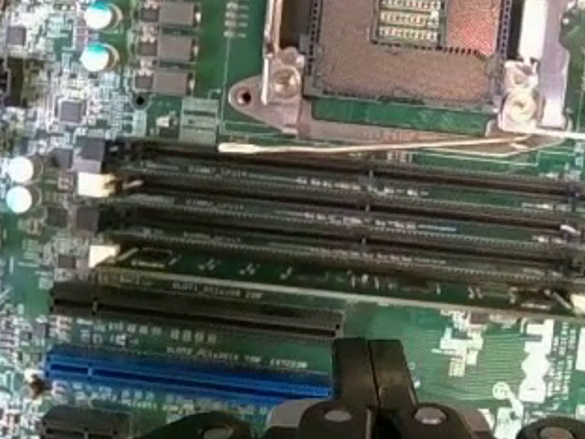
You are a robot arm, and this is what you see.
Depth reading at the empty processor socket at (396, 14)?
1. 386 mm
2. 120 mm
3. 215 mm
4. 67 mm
3
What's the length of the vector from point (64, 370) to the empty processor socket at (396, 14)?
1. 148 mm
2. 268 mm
1
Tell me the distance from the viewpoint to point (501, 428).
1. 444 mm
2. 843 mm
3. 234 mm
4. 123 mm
3
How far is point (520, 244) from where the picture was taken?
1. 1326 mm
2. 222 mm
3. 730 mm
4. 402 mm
2
